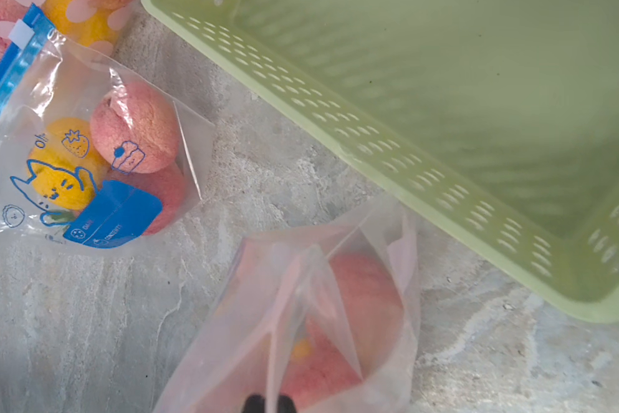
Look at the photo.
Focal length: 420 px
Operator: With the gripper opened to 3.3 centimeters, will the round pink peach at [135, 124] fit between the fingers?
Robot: No.
